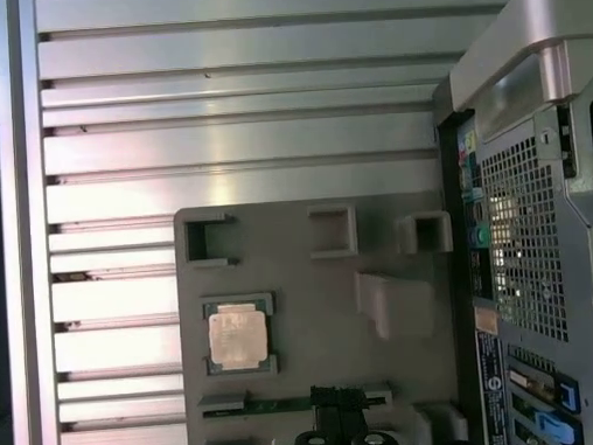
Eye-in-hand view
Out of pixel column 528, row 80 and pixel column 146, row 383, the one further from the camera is pixel column 146, row 383.
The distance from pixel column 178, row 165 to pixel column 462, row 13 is 0.27 m.
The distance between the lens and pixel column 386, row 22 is 0.38 m.
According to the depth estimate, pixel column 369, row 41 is 0.38 m from the camera.
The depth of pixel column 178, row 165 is 0.38 m.
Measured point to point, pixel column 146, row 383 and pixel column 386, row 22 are 0.35 m apart.
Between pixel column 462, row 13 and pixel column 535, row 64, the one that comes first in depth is pixel column 535, row 64.
